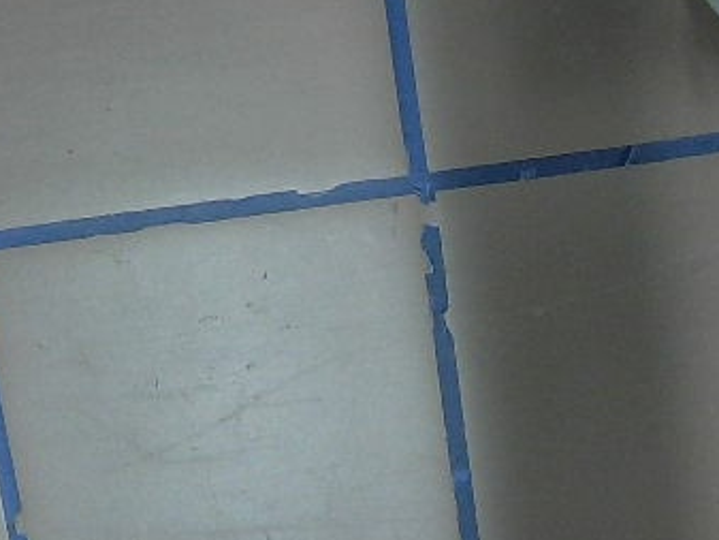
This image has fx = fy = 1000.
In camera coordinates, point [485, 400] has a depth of 510 millimetres.
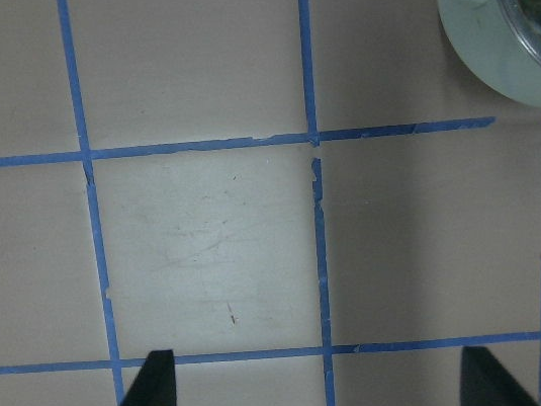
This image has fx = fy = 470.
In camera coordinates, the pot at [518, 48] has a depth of 342 millimetres.
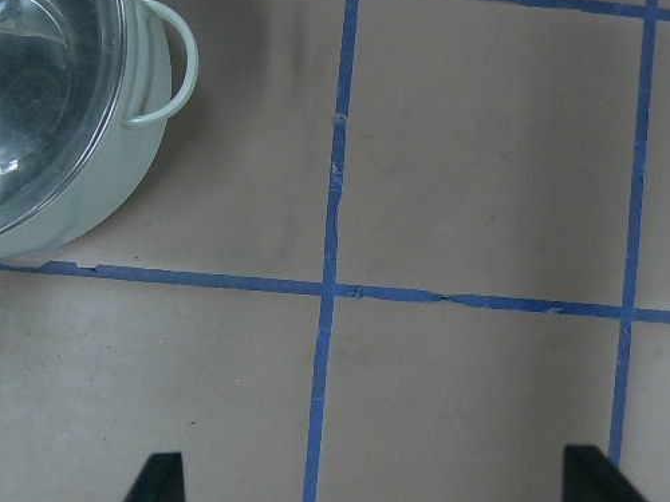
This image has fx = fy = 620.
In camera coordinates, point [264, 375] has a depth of 468 millimetres.
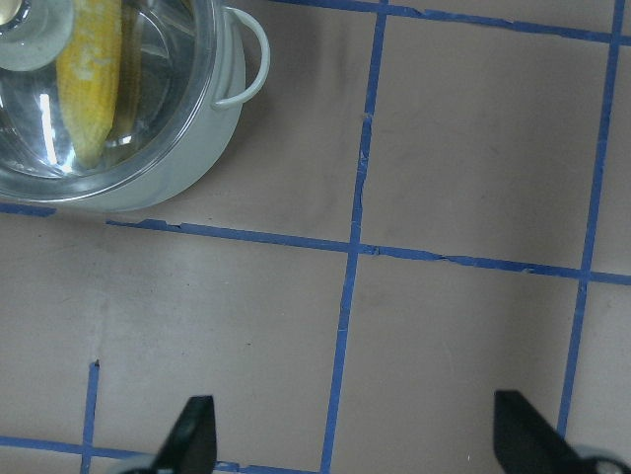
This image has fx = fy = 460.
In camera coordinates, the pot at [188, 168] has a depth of 374 millimetres.
